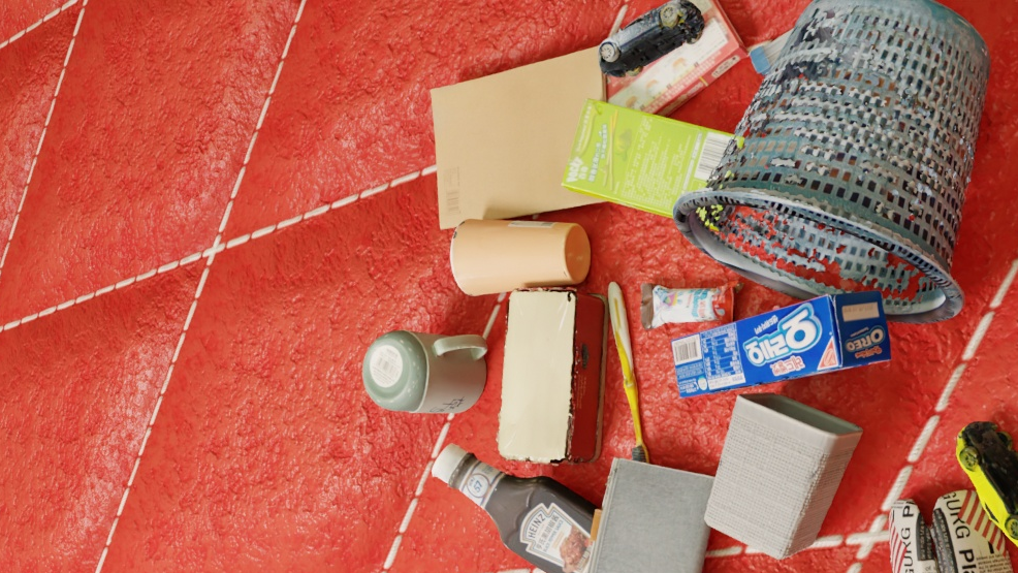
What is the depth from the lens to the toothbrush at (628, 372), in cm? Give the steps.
Opposite edges: (612, 281), (641, 462)
Actual size across the line of sight ≈ 17.4 cm
Apparent size = √((641 - 612)² + (462 - 281)²) = 183 px
Focal length ≈ 950 px
Distance from the camera = focal length · actual size / apparent size = 950 · 17.4 / 183 = 90.3 cm
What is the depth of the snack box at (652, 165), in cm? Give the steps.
Opposite edges: (584, 105), (742, 145)
Actual size across the line of sight ≈ 15.1 cm
Apparent size = √((742 - 584)² + (145 - 105)²) = 163 px
Distance from the camera = focal length · actual size / apparent size = 950 · 15.1 / 163 = 88.0 cm
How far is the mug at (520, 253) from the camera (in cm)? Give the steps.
Opposite edges: (449, 257), (591, 257)
Actual size across the line of sight ≈ 14.0 cm
Apparent size = 591 - 449 = 142 px
Distance from the camera = focal length · actual size / apparent size = 950 · 14.0 / 142 = 93.7 cm
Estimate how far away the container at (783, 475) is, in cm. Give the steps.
Opposite edges: (805, 404), (748, 546)
Actual size across the line of sight ≈ 12.8 cm
Apparent size = √((805 - 748)² + (546 - 404)²) = 153 px
Distance from the camera = focal length · actual size / apparent size = 950 · 12.8 / 153 = 79.5 cm
